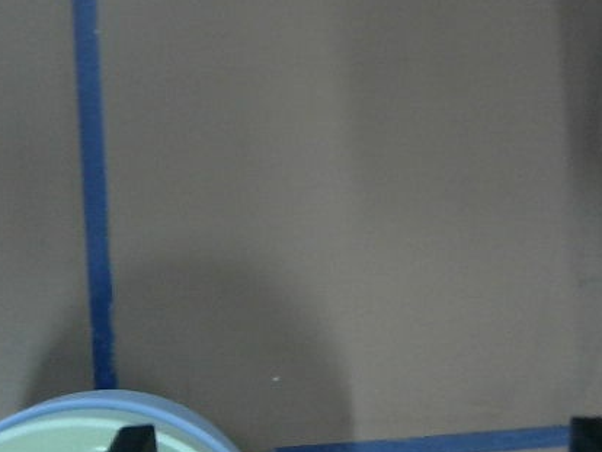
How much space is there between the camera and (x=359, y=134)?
28.7 centimetres

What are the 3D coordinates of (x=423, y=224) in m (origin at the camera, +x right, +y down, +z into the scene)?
(0.053, -0.001, 0.293)

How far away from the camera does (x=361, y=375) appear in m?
0.300

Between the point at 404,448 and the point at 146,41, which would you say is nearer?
the point at 146,41

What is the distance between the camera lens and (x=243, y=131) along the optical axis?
28.6 cm

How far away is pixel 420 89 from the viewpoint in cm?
28.5

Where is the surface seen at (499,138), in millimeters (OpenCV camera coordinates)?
(86, -38, 289)

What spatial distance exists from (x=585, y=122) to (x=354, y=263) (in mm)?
117

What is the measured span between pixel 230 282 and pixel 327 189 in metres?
0.058

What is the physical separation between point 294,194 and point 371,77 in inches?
2.34

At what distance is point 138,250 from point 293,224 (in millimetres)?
67

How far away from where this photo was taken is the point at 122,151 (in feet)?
0.935

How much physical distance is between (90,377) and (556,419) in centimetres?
20.6

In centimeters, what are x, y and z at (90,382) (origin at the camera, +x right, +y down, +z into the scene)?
(-9.1, 6.8, 29.7)

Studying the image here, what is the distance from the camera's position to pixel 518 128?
0.948ft

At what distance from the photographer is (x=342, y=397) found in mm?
301

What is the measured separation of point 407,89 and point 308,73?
0.043 m

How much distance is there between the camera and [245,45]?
11.07 inches

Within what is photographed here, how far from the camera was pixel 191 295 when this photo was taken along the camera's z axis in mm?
293

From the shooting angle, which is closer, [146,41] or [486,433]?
[146,41]
